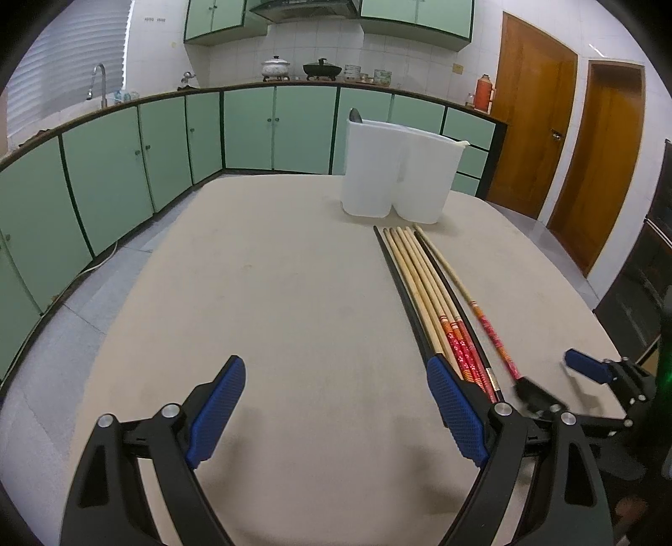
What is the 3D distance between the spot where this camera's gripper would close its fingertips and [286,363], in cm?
5.1

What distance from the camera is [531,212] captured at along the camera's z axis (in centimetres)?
201.7

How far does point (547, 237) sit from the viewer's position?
175.3cm

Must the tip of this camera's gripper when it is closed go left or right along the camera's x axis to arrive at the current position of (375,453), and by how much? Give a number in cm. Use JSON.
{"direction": "right", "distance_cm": 2.3}

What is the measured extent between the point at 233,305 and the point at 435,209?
282mm

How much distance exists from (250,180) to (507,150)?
239.2cm

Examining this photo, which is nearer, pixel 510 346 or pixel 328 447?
pixel 328 447

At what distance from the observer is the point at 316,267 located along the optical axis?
243mm

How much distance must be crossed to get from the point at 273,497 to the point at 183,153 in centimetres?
186.2

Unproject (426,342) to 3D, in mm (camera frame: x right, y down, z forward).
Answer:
(69, 43, 187)

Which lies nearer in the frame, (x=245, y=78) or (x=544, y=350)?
(x=544, y=350)

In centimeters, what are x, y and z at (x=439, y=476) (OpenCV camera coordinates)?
(6.1, 11.2, 11.1)

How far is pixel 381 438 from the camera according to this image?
5.14 inches

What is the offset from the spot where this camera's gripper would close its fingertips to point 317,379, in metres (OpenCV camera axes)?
(-0.012, 0.026, 0.028)

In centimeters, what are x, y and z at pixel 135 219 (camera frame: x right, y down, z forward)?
(-112.3, -37.1, 108.6)

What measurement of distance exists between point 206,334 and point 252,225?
0.534ft

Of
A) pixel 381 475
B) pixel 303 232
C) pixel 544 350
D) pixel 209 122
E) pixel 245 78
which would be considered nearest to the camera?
pixel 381 475

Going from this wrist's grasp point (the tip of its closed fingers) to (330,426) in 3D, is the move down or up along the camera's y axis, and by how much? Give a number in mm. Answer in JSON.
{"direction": "down", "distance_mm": 47}

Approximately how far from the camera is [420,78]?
1.528 meters

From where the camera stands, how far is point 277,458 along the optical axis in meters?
0.116

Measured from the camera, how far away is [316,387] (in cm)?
15.4

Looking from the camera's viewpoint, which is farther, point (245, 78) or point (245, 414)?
point (245, 78)

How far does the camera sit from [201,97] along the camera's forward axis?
126.6 cm

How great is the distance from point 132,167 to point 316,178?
124.7cm

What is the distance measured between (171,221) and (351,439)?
1.574 m

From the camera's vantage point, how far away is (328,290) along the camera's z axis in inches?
8.71

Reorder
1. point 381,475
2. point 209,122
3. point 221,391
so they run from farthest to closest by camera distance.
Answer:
1. point 209,122
2. point 381,475
3. point 221,391
